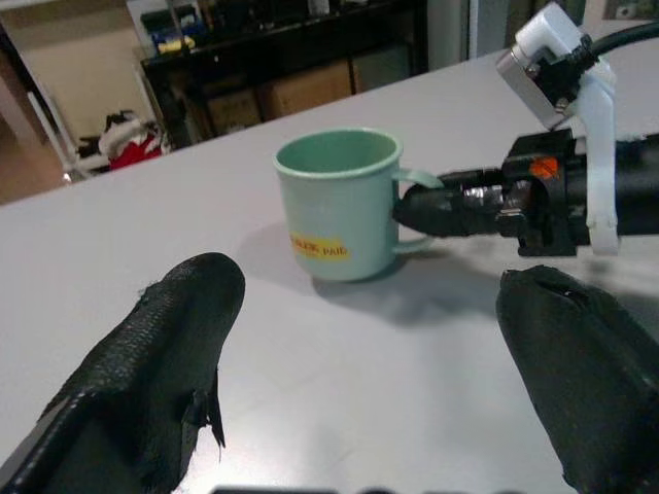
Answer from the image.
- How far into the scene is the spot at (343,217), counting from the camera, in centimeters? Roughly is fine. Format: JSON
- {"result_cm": 26}
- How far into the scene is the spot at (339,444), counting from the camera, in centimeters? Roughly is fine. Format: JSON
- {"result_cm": 21}
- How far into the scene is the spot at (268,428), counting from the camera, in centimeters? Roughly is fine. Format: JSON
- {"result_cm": 22}
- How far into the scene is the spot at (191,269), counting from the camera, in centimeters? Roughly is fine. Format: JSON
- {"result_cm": 8}
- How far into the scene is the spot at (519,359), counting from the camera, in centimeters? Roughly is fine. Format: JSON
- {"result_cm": 9}
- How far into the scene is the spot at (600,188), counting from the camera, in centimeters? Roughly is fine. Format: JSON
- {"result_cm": 20}
